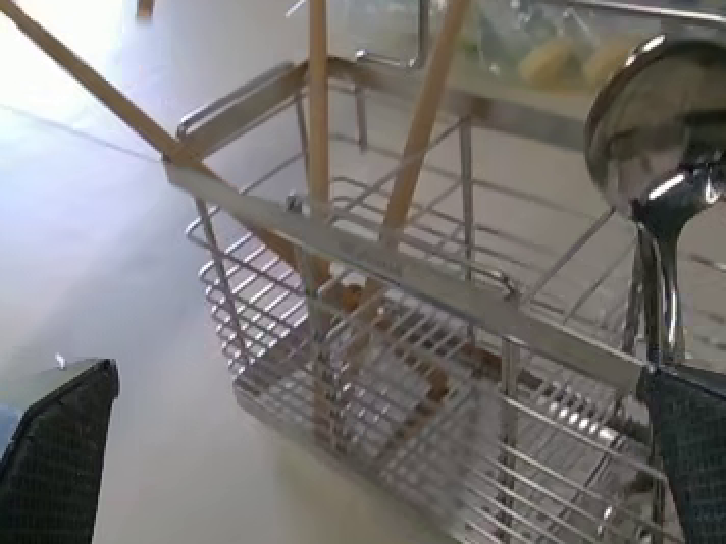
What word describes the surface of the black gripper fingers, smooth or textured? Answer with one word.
textured

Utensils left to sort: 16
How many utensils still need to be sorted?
There are 16 utensils left to sort.

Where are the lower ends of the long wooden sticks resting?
inside the wire basket

What distance is the surface at (429, 64) from the camera at, in cm? Round it. Don't use digits.
Twenty-seven centimetres.

Distance to the surface at (125, 182) exceeds distance to the spoon @ (676, 143) by how much, in cm? Round it. Don't use digits.
Thirty-one centimetres.

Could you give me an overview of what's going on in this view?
A metal wire basket stands on a pale surface, with long wooden sticks leaning in it and a shiny metal spoon-like utensil on the right. Dark gripper fingers reach in from both lower corners. Some blurry yellowish items are visible in the background at the top.

